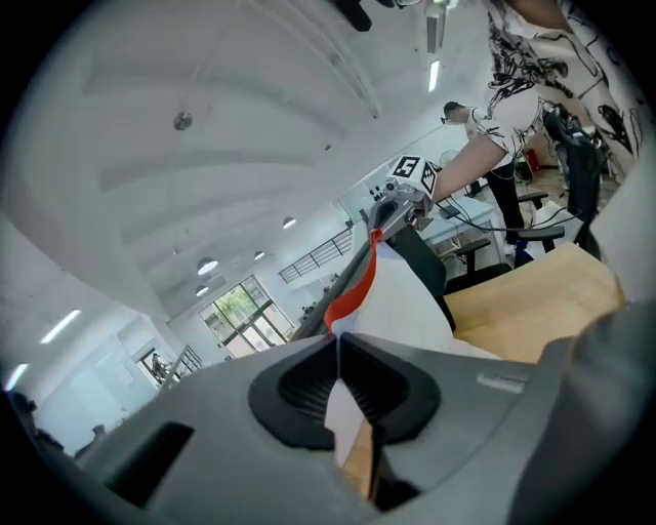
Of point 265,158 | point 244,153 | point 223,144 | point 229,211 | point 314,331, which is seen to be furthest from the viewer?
point 229,211

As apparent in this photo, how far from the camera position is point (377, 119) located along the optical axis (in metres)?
3.622

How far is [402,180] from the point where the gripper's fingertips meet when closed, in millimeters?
306

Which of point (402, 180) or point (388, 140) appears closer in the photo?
point (402, 180)

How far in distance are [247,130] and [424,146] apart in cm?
468.0

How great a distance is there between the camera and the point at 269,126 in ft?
7.920

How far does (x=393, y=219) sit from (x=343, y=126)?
5.187 metres

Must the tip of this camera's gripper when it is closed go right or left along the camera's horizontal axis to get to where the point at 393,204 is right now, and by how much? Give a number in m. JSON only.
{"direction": "right", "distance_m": 0.118}

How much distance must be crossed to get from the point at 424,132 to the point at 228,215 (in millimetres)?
6418

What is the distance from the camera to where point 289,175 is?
468.1 cm

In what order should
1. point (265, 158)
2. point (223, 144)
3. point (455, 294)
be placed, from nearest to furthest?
point (455, 294), point (223, 144), point (265, 158)

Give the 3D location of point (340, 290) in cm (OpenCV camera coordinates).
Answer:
(2.9, 11.8, 57.1)

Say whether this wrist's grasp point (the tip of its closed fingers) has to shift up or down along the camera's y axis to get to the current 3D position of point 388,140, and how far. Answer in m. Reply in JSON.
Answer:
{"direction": "up", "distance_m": 3.698}

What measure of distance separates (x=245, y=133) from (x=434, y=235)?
349.7 centimetres

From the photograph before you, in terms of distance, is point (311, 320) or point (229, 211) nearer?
point (311, 320)

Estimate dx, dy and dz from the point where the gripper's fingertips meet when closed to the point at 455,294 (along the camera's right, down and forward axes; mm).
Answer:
(476, 88, 401)

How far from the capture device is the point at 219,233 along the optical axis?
436.7 cm

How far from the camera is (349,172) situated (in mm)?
4938

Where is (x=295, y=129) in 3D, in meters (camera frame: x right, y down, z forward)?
(-0.870, -3.021, 2.930)

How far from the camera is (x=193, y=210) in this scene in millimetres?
2832

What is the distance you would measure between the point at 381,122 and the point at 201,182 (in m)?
5.040

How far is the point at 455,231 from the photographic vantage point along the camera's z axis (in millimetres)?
1019

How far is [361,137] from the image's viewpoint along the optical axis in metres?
4.128

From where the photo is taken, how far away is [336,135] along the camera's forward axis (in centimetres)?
402.1

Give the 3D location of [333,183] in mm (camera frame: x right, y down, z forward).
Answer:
(21, -2774, 5287)

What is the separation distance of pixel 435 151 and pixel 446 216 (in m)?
4.100
